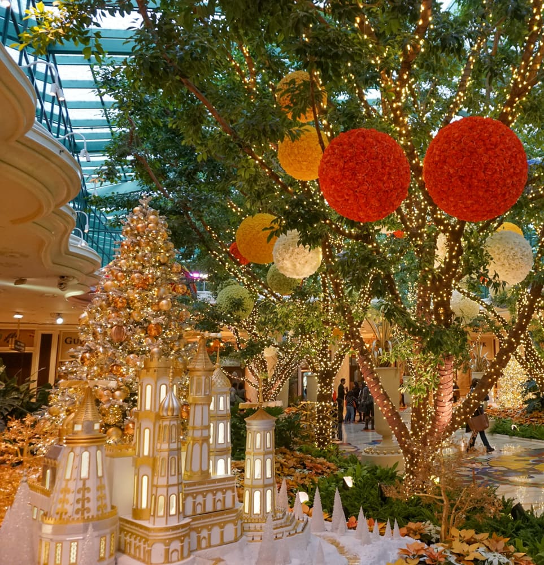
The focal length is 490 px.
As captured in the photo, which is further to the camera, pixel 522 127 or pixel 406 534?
pixel 522 127

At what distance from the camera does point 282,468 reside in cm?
773

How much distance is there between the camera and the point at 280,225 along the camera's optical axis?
13.1 ft

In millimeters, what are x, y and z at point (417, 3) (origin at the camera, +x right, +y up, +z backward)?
(1062, 2044, -3586)

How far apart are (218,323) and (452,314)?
458 centimetres

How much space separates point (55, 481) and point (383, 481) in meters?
4.95

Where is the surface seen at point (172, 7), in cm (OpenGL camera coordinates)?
(-84, 232, -413)

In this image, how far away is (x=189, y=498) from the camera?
3180 millimetres

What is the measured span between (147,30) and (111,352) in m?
2.47

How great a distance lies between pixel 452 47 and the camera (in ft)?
12.8

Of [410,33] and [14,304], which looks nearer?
[410,33]

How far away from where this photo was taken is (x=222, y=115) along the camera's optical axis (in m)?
4.51

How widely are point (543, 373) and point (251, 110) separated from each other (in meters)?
9.83

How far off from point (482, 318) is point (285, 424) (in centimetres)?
536

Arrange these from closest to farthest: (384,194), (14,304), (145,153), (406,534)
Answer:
(384,194), (406,534), (145,153), (14,304)

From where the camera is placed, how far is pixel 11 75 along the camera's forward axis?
2.72 metres

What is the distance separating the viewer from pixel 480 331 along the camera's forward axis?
14.7 metres

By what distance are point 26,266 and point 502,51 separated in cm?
716

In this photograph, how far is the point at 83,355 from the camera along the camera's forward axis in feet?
12.6

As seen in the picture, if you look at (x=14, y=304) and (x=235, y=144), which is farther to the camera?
(x=14, y=304)

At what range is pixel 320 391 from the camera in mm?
9578

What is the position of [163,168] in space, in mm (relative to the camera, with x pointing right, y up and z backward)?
(-1817, 1907, -8211)

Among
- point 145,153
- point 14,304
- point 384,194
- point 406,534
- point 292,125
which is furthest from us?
point 14,304
